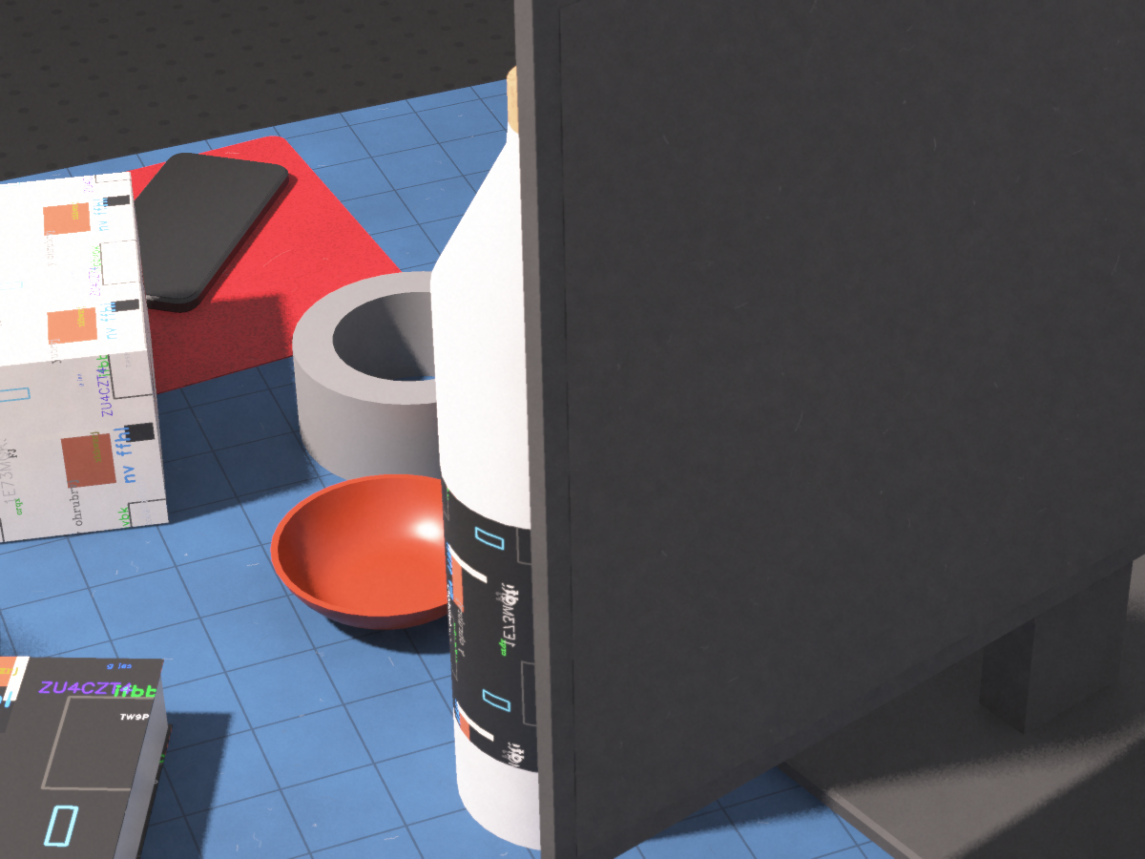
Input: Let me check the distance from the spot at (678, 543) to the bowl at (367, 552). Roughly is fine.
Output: 0.35 meters
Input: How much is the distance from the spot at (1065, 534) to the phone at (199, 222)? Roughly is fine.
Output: 0.58 meters
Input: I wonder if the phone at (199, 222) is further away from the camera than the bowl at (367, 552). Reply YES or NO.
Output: YES
